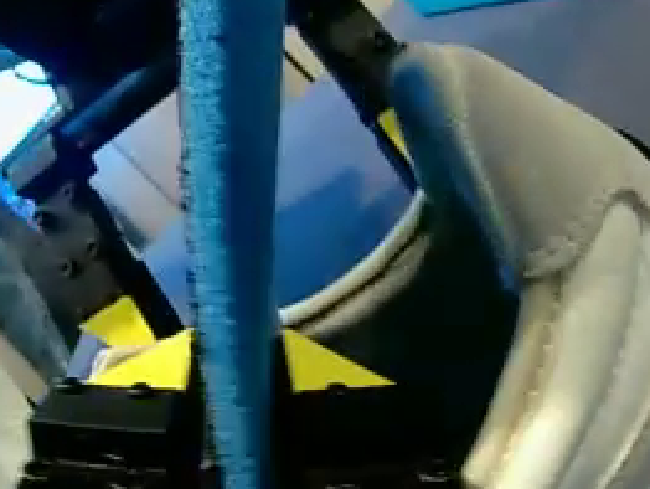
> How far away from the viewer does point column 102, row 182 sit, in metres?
2.069 metres
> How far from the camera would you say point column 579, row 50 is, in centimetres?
27.7 centimetres
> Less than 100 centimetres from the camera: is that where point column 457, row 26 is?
yes
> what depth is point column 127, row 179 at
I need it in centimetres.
207.7 centimetres
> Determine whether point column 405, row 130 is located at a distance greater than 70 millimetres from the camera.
yes
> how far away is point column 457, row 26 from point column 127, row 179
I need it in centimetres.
187.4 centimetres
